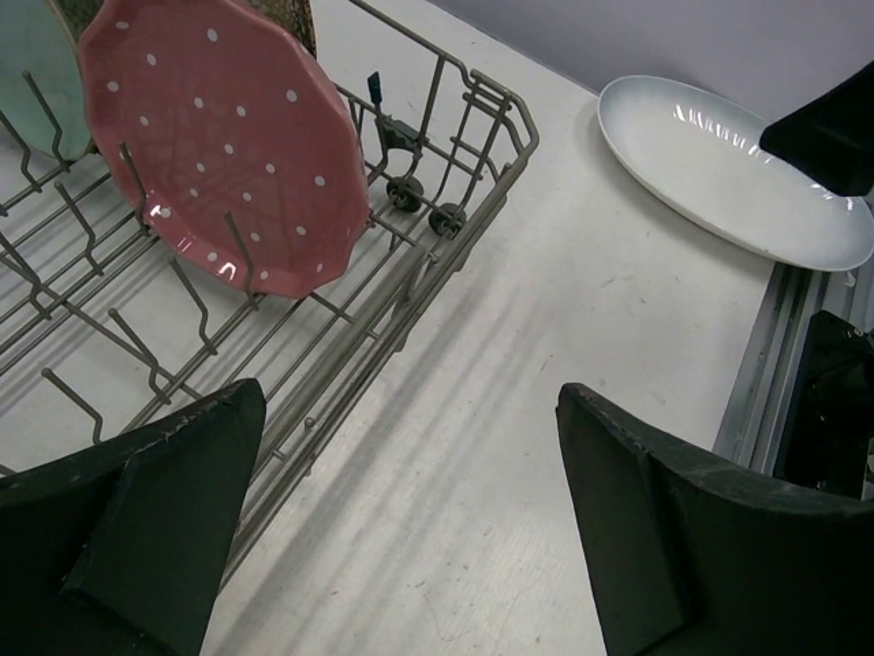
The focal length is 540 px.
Question: For the next grasp on the pink dotted plate at (232, 122), shift left or shift right? Return JSON.
Answer: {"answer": "left"}

Question: Need the left-right offset of the mint-green plate at (37, 47) wrt the fingertips. In cm, please. Return JSON. Positive means right.
Answer: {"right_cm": -23.9}

Question: Along the approach vector, what's the offset from the TCP to the mint-green plate at (37, 47)? In cm, please. Return JSON.
Answer: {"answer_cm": 26.3}

Question: To get my fingers lined up with the rack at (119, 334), which way and how far do I move sideways? In cm, please. Return JSON. Count right as positive.
Answer: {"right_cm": -22.2}

Question: Tell me the along-axis distance from the gripper's tips to the rack. In cm, please. Return JSON.
Answer: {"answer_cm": 16.5}

Question: how much further forward from the fingertips to the pink dotted plate at (232, 122)
In cm, please. Return JSON.
Answer: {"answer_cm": 21.4}

